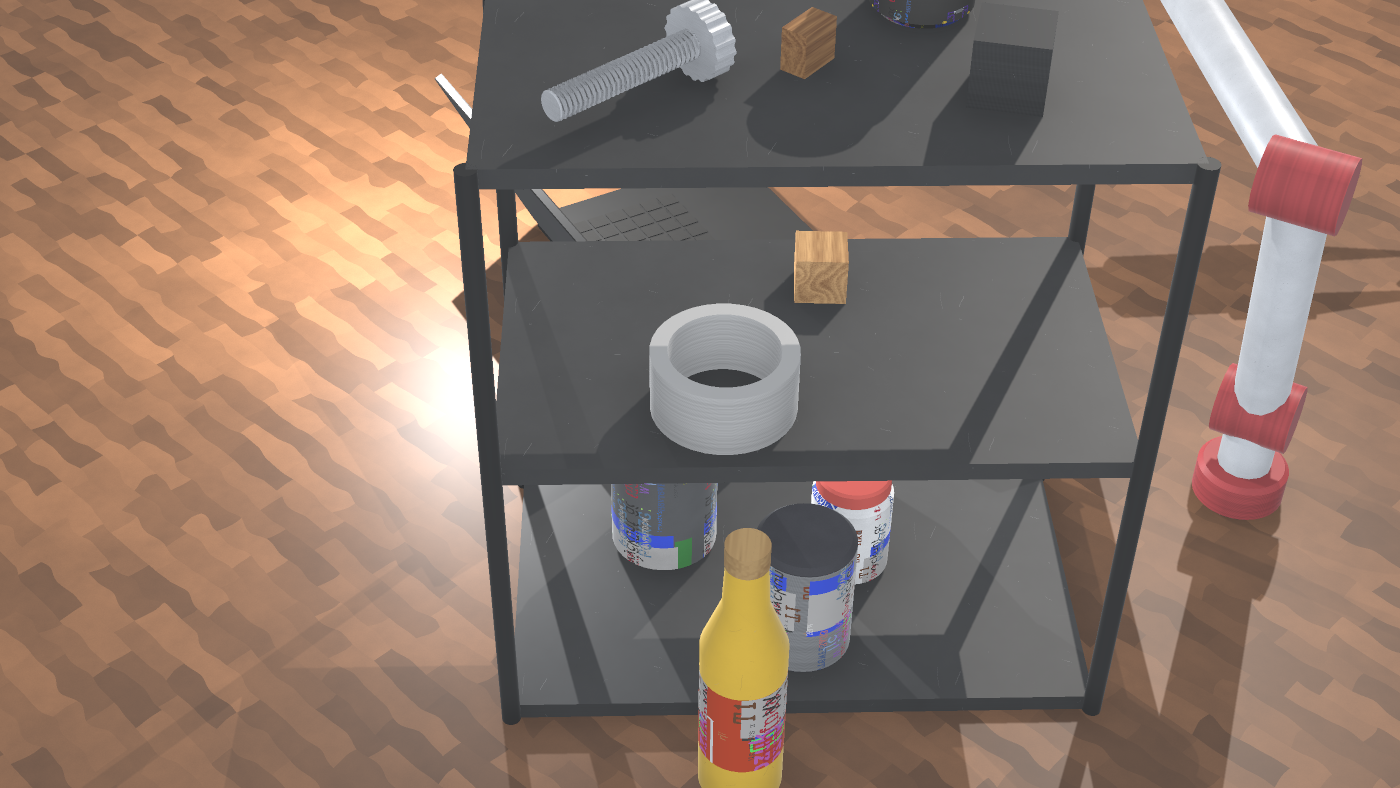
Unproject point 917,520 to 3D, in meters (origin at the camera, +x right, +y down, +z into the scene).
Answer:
(0.175, 0.102, 1.550)

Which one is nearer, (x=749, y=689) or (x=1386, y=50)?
(x=749, y=689)

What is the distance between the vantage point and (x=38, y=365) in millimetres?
1709

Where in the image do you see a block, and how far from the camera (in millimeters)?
[821,267], 1364 millimeters

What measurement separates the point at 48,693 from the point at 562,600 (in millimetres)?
385

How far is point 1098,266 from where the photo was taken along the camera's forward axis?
1834 mm

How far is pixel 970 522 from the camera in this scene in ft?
5.081

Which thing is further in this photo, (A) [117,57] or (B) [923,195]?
(A) [117,57]

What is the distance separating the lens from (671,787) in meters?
1.363

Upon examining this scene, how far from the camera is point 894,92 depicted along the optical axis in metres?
1.163

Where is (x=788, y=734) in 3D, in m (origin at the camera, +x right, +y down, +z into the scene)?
(0.064, 0.248, 1.400)

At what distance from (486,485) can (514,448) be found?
33 millimetres

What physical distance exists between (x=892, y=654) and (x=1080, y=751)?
0.154 meters

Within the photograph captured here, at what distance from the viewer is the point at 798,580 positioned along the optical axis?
1.358 m

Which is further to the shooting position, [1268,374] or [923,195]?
[923,195]

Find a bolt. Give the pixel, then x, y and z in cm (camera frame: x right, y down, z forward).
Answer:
(683, 48), at (-1.0, -20.5, 114.3)

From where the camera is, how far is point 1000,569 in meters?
1.509

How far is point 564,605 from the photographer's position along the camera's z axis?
1.476 meters

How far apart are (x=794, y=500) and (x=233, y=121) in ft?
2.657
